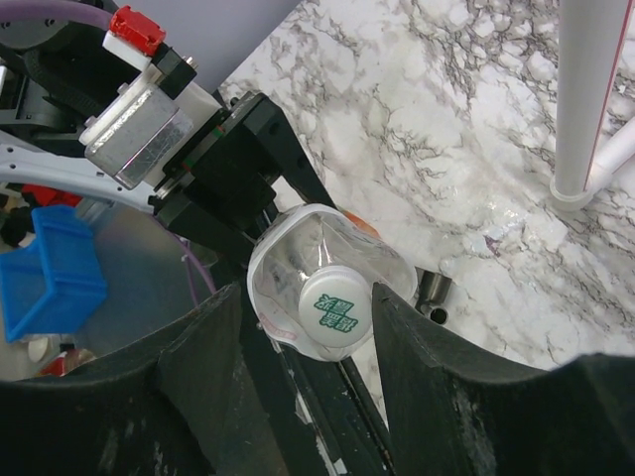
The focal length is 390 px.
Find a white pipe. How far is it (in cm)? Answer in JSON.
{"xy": [593, 25], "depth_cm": 14.9}
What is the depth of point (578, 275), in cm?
37.3
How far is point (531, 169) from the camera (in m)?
0.415
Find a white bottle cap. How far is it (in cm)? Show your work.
Location: (335, 301)
Endpoints: (335, 266), (335, 347)
Size in the image = 347 - 266 = 81 px
Physical size: about 3.2 cm
Depth = focal length * physical size / size in the image = 390 * 3.2 / 81 = 15.4 cm
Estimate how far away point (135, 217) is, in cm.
76.2
